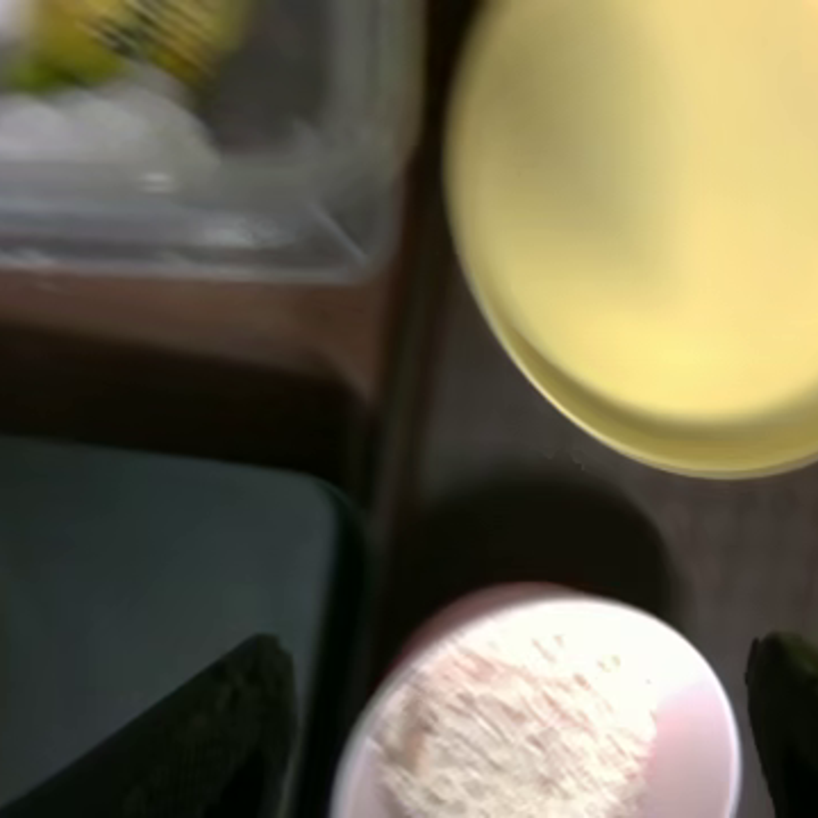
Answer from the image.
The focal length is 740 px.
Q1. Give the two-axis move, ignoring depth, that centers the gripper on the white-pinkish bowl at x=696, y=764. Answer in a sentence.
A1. Move 6.1 cm right and 14.4 cm down to align with the white-pinkish bowl at x=696, y=764.

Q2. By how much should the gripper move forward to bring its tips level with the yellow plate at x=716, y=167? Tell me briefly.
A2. The yellow plate at x=716, y=167: 19.1 cm.

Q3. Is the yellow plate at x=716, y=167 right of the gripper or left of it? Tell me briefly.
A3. Right, judging by the image.

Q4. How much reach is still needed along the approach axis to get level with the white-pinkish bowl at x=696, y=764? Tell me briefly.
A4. Close to 9.9 cm.

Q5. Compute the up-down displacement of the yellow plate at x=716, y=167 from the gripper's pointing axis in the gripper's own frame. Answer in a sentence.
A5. Jog 3.6 cm up.

